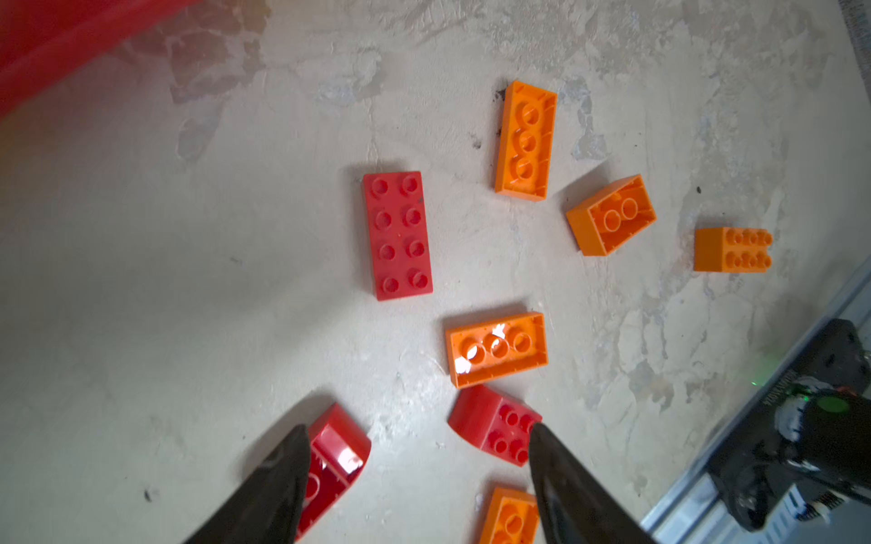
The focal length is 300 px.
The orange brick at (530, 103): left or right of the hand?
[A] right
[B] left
A
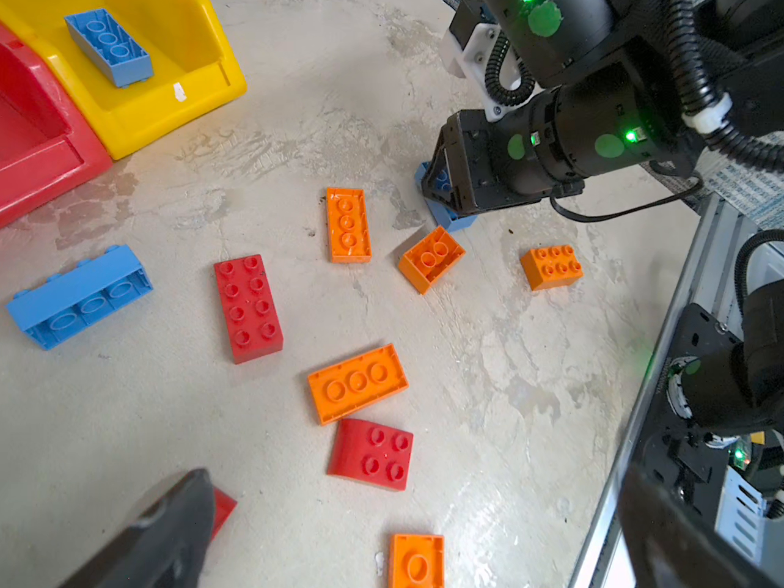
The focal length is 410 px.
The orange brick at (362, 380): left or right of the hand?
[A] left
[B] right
A
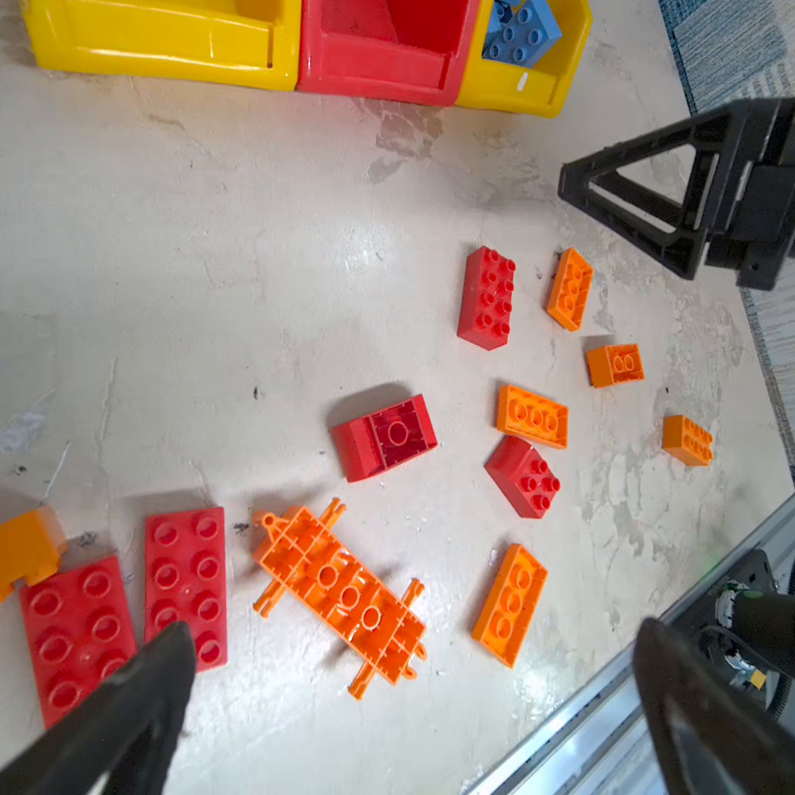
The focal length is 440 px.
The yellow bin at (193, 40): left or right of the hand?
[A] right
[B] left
B
